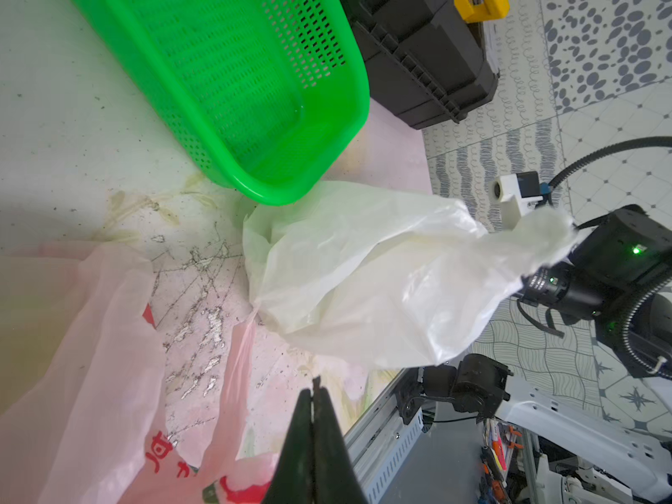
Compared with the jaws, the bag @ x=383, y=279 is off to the right.
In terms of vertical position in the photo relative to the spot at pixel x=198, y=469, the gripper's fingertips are further up.
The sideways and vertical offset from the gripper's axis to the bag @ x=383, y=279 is 57mm right and 41mm down.
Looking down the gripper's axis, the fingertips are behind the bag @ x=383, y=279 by 135mm.
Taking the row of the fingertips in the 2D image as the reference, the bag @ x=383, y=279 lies above it.
